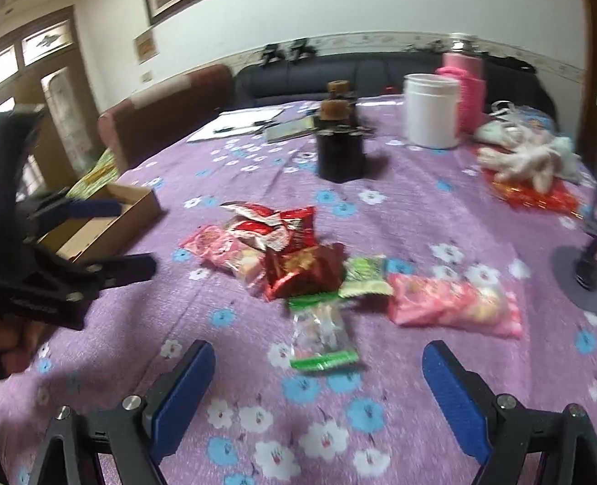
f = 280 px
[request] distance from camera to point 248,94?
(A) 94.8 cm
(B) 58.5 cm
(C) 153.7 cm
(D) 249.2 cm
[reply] C
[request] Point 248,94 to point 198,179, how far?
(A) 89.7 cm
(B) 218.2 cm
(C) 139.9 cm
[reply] C
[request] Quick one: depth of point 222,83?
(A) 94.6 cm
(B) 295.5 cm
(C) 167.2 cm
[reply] C
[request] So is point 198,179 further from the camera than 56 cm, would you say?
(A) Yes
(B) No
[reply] B
